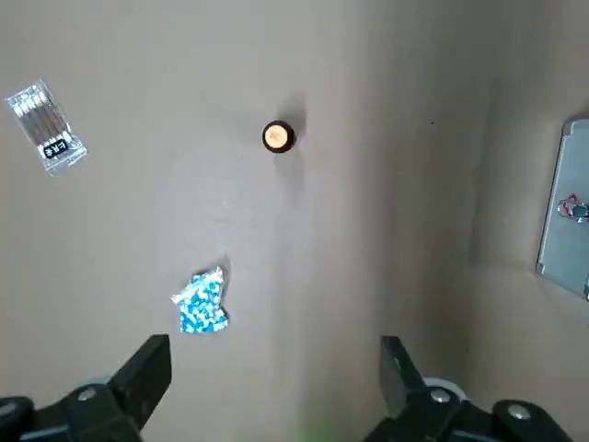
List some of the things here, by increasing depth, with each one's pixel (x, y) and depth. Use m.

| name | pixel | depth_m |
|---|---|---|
| clear battery pack | [46, 125] | 0.569 |
| blue white plastic packet | [199, 303] | 0.609 |

